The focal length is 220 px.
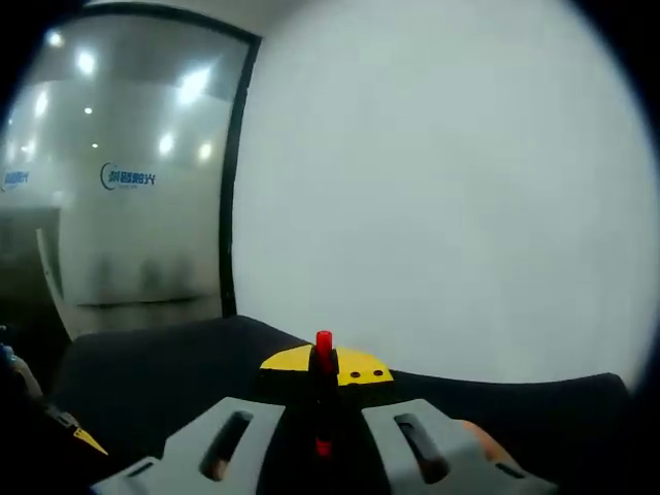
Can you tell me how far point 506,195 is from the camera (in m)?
0.26

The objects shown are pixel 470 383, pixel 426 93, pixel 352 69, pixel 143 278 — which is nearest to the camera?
pixel 470 383

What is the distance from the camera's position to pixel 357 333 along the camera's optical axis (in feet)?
1.49

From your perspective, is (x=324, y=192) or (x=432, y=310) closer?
(x=432, y=310)

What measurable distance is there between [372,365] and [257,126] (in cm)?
86.7

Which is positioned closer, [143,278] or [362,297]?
[362,297]

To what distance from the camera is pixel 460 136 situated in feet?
1.00

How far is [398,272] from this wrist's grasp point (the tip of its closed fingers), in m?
0.30

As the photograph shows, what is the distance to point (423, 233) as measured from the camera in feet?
1.20

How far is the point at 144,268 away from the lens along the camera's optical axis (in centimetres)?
56.5

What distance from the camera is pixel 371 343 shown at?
431mm

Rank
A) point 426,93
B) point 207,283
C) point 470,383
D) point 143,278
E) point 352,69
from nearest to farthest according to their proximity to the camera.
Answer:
point 470,383 < point 426,93 < point 352,69 < point 143,278 < point 207,283

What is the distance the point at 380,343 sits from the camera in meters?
0.42

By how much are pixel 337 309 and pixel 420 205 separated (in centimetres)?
29.0

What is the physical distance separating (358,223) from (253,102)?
76.1cm

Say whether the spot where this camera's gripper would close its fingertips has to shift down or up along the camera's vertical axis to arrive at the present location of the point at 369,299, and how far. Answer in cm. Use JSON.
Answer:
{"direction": "down", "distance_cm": 5.4}

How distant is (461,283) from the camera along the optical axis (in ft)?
1.05

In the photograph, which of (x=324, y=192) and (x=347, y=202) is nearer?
(x=347, y=202)

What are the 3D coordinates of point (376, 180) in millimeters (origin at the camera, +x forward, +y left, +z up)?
(421, -99, 133)

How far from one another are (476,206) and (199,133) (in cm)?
97.2

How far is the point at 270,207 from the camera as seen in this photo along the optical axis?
640mm

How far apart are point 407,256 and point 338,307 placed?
201mm

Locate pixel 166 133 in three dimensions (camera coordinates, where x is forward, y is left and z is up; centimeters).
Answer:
(59.1, 63.1, 44.3)

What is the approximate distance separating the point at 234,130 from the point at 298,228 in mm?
624

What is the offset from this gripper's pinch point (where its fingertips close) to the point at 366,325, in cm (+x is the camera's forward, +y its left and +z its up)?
(31.3, -7.1, -11.3)

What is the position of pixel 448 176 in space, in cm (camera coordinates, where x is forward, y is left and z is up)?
(33.1, -21.2, 12.4)

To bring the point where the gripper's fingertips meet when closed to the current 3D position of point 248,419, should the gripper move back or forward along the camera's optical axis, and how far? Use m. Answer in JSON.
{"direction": "back", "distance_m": 0.078}
